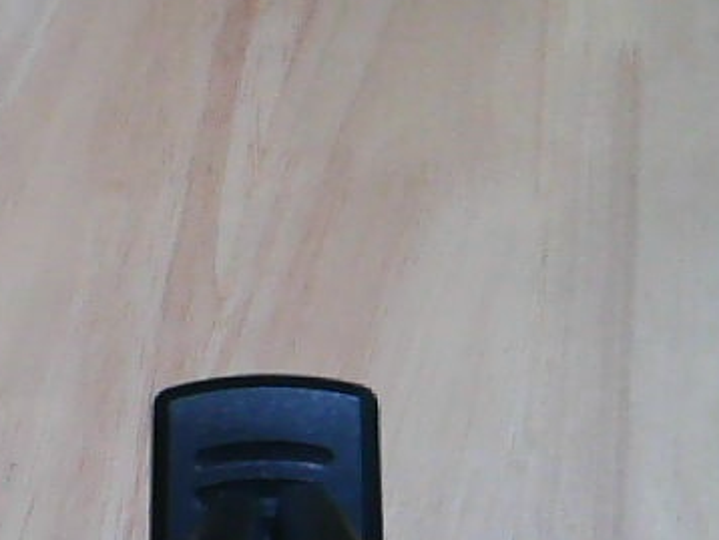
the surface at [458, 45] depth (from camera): 32.3 cm
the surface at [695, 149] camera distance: 28.8 cm
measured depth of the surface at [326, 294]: 26.6 cm
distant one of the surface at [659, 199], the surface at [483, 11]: the surface at [483, 11]
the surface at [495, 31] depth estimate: 32.5 cm
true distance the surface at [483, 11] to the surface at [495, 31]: 1.1 cm
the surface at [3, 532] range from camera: 23.2 cm
